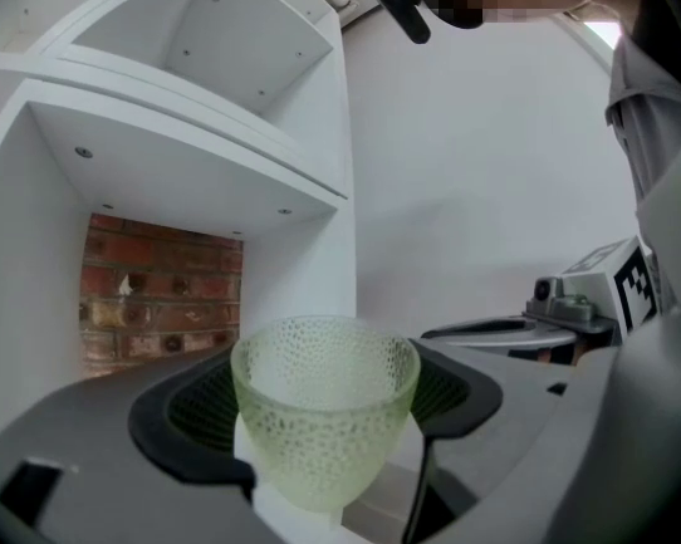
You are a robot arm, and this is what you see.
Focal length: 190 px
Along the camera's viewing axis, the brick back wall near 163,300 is 268mm out.
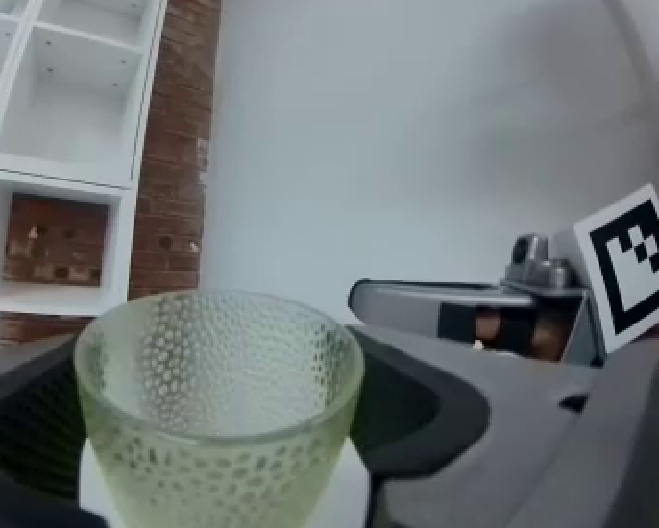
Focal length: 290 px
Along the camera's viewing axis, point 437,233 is 435mm out.
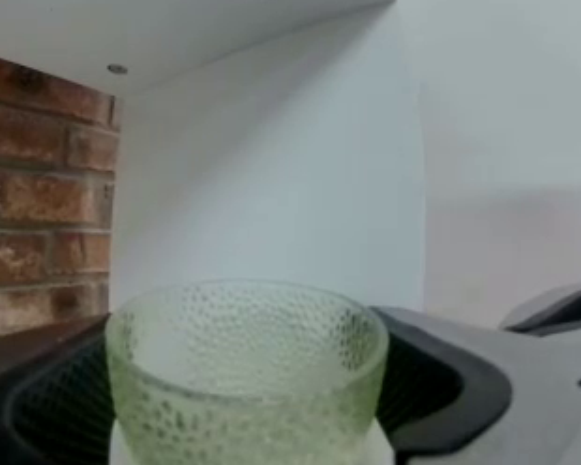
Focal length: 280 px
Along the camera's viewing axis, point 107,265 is 288mm out.
